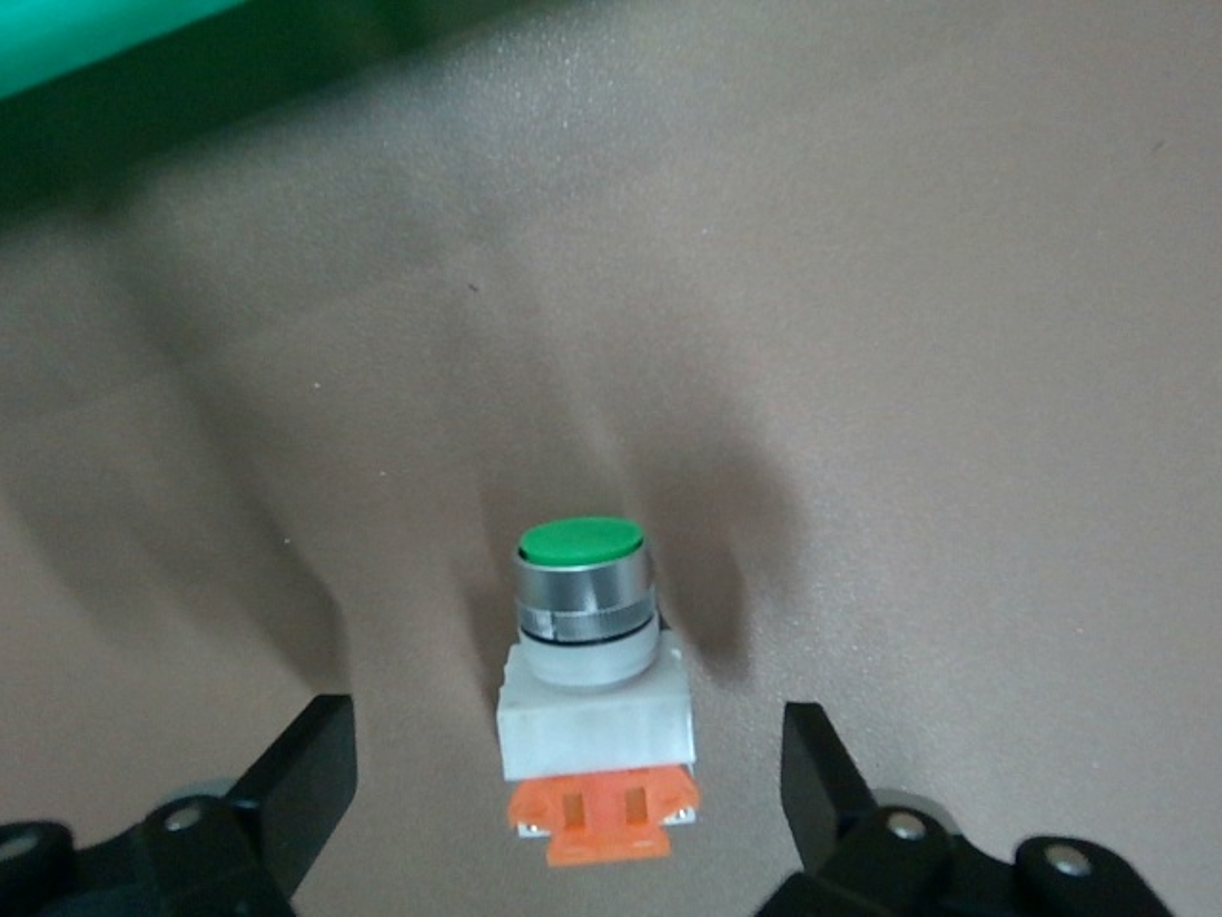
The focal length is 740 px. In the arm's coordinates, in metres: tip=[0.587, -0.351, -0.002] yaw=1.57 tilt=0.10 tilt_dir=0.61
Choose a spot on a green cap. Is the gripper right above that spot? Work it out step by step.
Green cap: pixel (587, 539)
Where the gripper would land: (570, 746)
Offset right in the picture: about 0.005 m
Offset up in the picture: about 0.051 m
Picture right, in the arm's axes = (cos(yaw), sin(yaw)) = (cos(1.57), sin(1.57)) = (0.001, 1.000)
Picture up, in the arm's axes = (-sin(yaw), cos(yaw)) = (-1.000, 0.001)
Move = offset right * picture right + offset up * picture up = 0.005 * (0.001, 1.000) + 0.051 * (-1.000, 0.001) = (-0.051, 0.005) m
Goal = tip + move = (0.587, -0.351) + (-0.051, 0.005) = (0.536, -0.346) m
Distance to move = sqrt((-0.051)^2 + 0.005^2) = 0.051 m
Lined up (within 0.02 m)? 0.051 >= 0.02, so no
